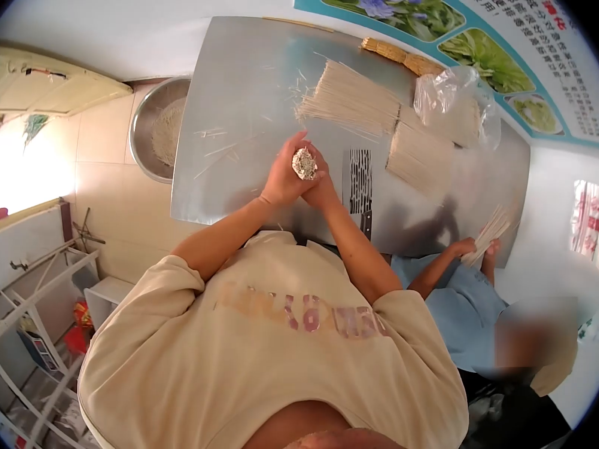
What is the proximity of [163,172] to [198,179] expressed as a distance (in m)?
0.904

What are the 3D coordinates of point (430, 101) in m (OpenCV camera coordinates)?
(0.390, -0.359, 0.528)

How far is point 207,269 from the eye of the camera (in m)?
0.382

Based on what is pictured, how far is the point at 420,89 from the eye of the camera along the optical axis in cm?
56.7

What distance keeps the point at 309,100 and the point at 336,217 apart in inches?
14.14

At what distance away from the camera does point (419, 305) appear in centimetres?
36.3

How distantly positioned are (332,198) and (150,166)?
1.336 metres

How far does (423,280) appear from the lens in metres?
0.597

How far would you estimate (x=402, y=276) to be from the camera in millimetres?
776

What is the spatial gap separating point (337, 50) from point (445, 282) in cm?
79.1

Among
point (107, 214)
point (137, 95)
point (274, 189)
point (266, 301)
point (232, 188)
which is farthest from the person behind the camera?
point (107, 214)

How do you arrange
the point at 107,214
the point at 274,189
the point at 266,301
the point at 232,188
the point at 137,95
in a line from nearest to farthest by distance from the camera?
the point at 266,301, the point at 274,189, the point at 232,188, the point at 137,95, the point at 107,214

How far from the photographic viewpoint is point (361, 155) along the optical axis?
0.659 meters

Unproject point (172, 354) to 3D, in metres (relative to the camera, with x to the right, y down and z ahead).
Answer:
(-0.121, 0.128, 0.173)

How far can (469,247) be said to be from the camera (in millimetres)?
626

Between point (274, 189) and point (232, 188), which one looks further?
point (232, 188)

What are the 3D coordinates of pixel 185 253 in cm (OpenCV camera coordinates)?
(-20.0, 5.2, 36.7)

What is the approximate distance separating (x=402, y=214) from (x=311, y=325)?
1.204 metres

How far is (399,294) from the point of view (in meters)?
0.394

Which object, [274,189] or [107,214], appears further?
[107,214]

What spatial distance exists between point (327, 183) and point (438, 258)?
441mm

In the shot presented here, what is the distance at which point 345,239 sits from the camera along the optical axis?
470 millimetres

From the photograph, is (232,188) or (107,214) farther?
(107,214)
